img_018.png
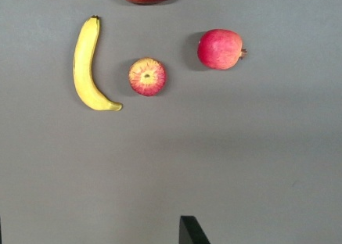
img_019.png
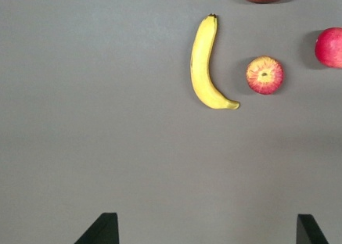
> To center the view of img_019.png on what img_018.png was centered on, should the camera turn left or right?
right
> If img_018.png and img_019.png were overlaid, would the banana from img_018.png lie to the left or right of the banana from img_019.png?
left
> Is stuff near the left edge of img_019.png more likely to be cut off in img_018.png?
yes
